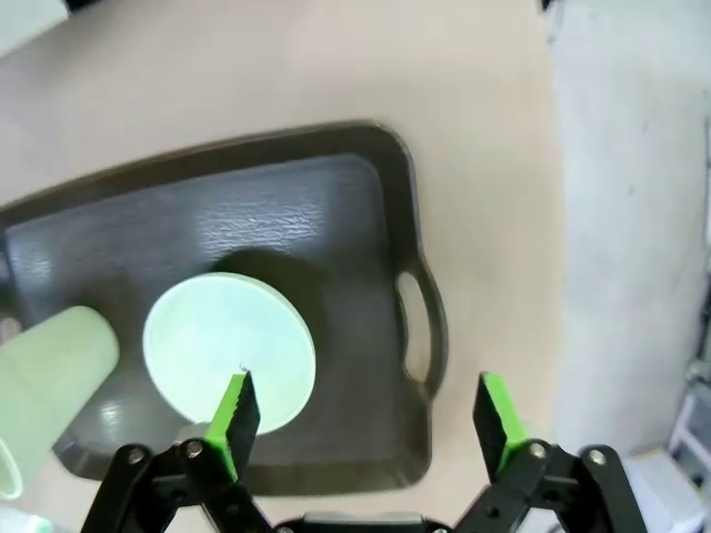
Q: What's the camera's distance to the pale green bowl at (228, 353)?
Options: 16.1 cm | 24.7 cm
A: 24.7 cm
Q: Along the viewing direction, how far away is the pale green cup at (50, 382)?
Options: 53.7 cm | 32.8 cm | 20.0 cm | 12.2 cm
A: 20.0 cm
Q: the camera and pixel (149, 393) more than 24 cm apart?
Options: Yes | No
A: Yes
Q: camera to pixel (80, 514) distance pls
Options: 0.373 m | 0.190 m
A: 0.373 m
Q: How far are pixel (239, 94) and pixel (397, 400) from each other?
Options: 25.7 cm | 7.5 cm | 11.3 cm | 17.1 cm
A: 25.7 cm
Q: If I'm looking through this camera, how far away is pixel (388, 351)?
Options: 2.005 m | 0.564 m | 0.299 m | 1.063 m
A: 0.299 m
